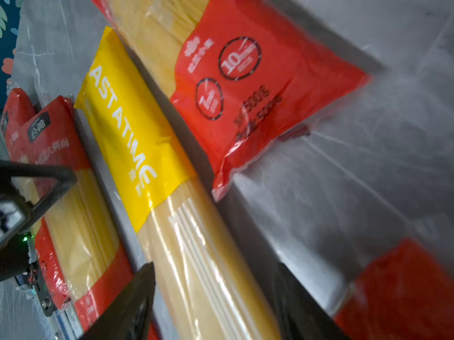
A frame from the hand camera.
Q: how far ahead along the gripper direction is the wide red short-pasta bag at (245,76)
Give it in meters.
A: approximately 0.038 m
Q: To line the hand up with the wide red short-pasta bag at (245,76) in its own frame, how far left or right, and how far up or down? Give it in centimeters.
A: right 1.7 cm, up 8.2 cm
